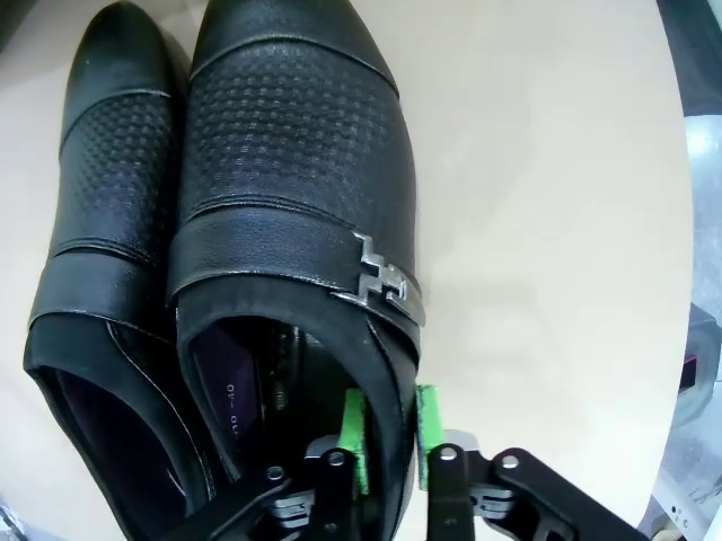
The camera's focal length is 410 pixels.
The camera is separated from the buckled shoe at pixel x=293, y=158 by 0.118 m.
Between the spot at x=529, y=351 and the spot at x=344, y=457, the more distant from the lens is the spot at x=529, y=351.
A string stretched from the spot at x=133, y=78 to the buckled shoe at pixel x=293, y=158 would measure 0.098 m.
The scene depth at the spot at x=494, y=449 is 0.191 m.
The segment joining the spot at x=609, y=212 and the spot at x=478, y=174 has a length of 0.065 m.
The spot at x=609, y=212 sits 0.158 m from the camera.
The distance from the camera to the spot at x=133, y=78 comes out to 0.147 m.
